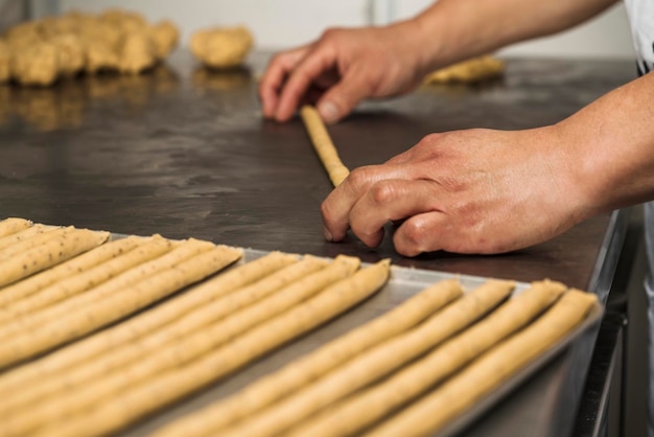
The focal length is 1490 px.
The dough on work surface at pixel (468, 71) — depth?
1.734 m
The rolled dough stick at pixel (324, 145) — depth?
1.296 m
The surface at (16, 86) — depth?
1.691 m
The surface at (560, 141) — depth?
0.993 m
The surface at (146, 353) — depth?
0.849 m
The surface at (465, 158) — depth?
1.009 m
